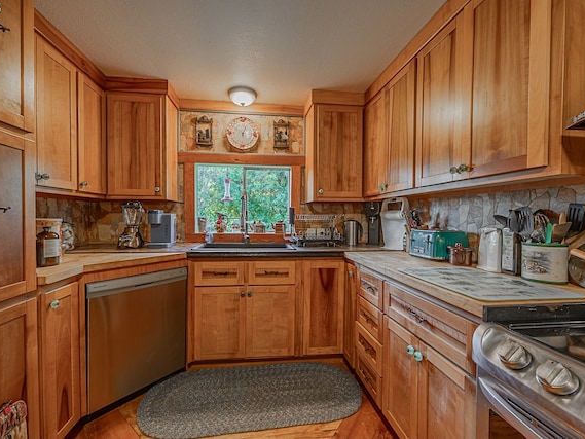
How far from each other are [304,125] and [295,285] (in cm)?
162

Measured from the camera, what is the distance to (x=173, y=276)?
1.94 m

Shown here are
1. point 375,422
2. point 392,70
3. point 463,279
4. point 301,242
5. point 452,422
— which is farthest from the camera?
point 301,242

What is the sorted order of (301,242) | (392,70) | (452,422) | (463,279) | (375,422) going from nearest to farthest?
1. (452,422)
2. (463,279)
3. (375,422)
4. (392,70)
5. (301,242)

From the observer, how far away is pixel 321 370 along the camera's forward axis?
82.3 inches

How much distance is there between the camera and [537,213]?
1.32m

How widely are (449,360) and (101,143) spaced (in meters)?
2.65

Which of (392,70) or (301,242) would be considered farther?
(301,242)

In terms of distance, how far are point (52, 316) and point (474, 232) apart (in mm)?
2360

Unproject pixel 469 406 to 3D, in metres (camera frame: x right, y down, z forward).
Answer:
(0.60, 0.64, 0.96)

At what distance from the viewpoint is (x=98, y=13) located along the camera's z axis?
1.49 m

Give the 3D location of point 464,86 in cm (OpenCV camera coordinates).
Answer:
(83, -64, 136)

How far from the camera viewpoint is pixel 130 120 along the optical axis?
2.22 m

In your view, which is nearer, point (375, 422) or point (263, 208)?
point (375, 422)

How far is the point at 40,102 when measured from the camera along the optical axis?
154cm

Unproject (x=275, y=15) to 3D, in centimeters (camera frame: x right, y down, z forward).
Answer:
(-10, -114, 153)

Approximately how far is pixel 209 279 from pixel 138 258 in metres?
0.53

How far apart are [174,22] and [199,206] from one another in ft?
5.21

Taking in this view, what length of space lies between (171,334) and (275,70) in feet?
6.92

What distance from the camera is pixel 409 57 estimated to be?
1811 mm

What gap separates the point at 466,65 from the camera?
134 centimetres

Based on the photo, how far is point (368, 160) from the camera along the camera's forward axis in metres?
2.45
